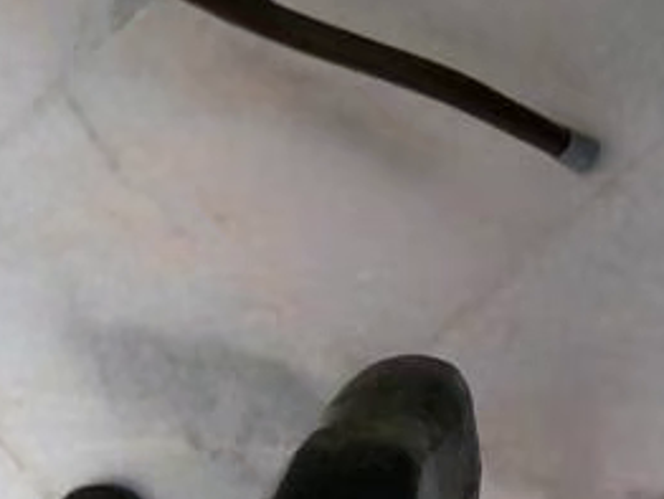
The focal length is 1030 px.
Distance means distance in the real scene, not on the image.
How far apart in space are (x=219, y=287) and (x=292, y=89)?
14.7cm

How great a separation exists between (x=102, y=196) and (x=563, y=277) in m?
0.323

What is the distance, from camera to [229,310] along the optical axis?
2.353 feet

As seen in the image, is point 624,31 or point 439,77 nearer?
point 439,77

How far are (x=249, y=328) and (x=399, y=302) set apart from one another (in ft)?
0.334

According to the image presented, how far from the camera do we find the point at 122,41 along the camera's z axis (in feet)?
2.559

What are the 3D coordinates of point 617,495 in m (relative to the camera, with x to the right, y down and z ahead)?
(0.182, 0.159, 0.638)

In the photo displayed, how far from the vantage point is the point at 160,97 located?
763 mm

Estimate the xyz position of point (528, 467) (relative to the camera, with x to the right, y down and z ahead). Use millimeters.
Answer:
(127, 142, 654)

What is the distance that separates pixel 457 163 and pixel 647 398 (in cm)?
20.5

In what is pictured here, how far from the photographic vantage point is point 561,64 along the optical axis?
710mm

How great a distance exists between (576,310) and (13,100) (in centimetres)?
42.4

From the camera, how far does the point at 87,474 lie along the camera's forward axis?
714 mm

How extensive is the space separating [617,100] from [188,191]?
30.1 cm

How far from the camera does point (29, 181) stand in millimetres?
771

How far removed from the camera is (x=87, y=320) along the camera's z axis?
0.738m

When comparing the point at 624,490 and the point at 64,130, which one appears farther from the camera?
the point at 64,130

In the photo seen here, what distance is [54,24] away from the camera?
2.607ft

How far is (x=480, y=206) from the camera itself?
27.49 inches

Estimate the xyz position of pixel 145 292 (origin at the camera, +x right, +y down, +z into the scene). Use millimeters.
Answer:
(-123, 31, 733)

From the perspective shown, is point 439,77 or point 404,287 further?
point 404,287
